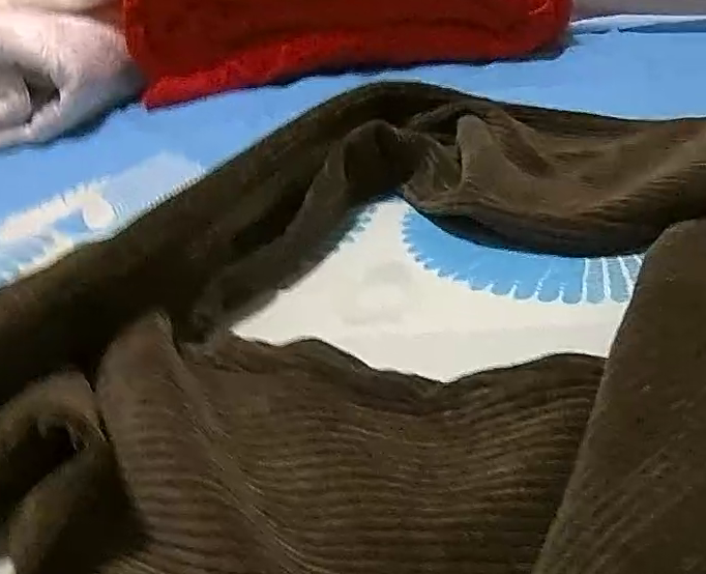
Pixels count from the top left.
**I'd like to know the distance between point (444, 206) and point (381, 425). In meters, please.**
0.221

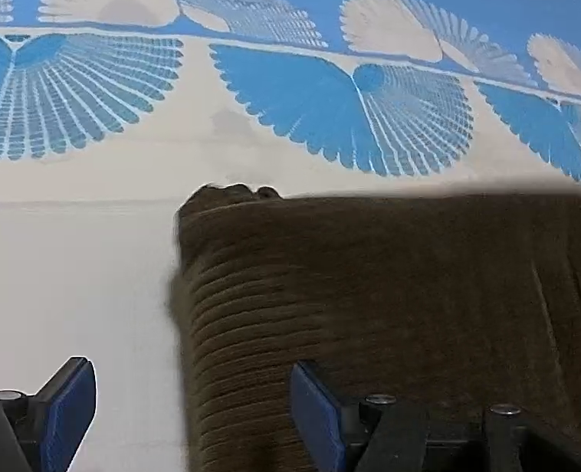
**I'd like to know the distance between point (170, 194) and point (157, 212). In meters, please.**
0.019

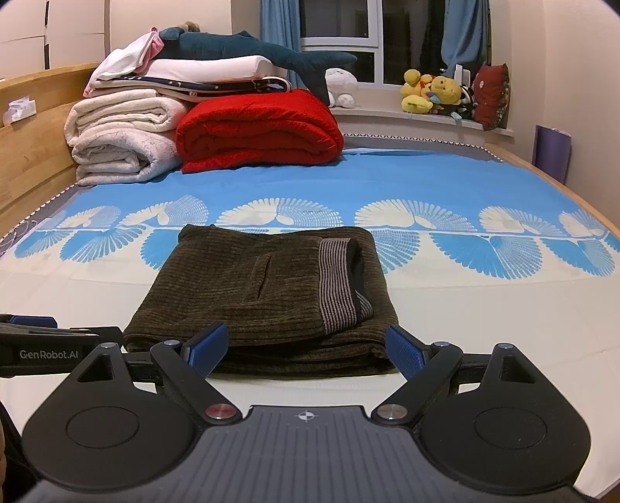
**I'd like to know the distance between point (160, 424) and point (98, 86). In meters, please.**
1.324

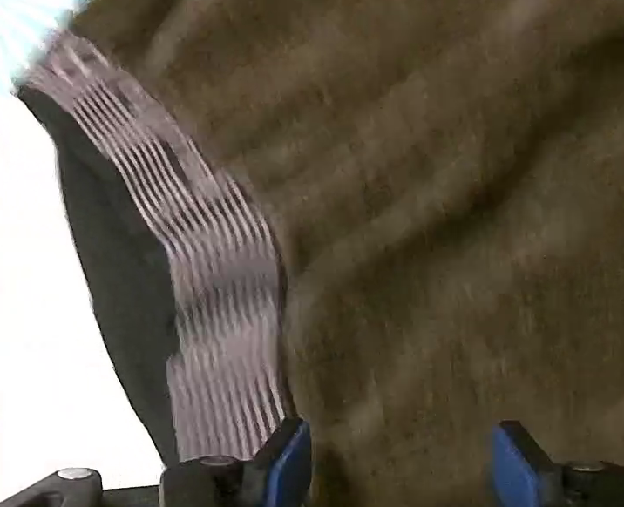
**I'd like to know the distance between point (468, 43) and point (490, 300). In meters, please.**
0.094

